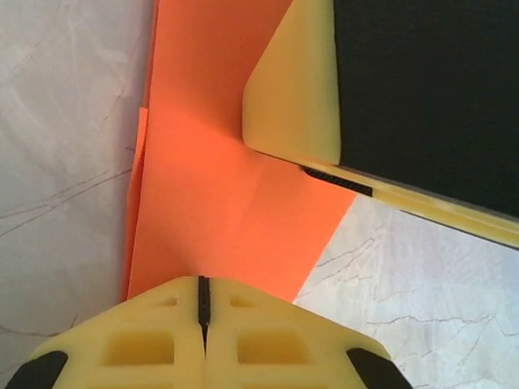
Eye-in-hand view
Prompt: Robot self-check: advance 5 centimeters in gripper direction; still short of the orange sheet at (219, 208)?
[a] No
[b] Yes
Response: [a]

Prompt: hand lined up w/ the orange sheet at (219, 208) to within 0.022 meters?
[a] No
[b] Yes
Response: [b]

